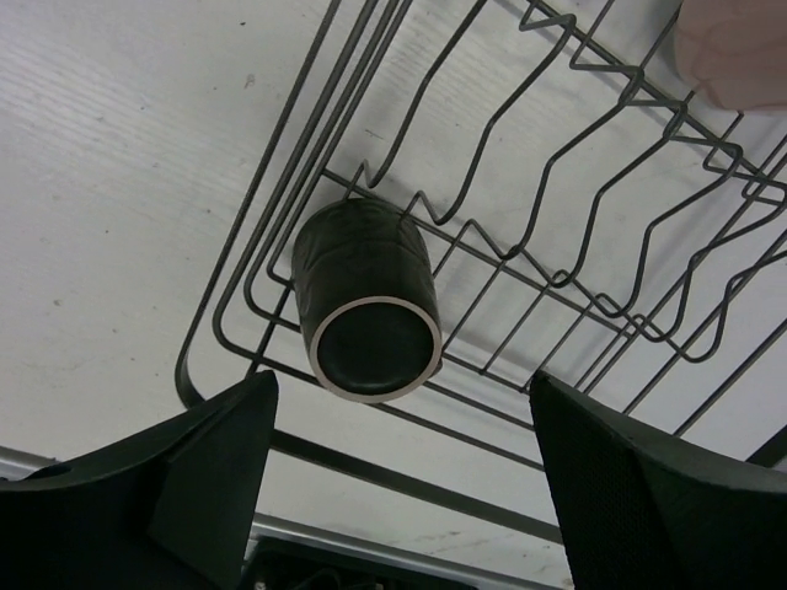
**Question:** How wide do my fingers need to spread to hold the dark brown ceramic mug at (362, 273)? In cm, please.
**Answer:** 5.3cm.

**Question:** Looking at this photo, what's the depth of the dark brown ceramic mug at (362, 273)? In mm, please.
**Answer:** 180mm.

